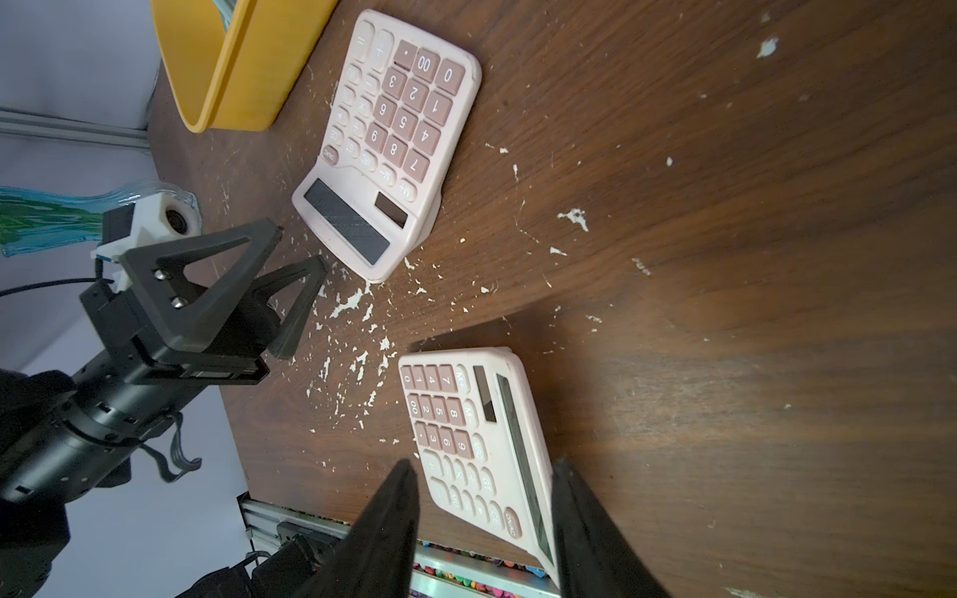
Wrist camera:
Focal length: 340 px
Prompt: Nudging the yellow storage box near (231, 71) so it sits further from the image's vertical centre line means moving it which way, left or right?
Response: left

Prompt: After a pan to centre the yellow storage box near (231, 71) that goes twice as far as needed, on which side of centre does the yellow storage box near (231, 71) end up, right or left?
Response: right

